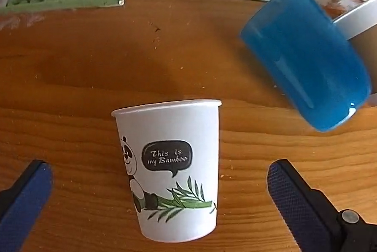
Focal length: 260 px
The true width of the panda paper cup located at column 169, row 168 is 0.06 m.
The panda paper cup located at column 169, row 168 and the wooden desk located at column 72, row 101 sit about 0.12 m from each other.
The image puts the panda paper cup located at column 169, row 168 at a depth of 0.14 m.
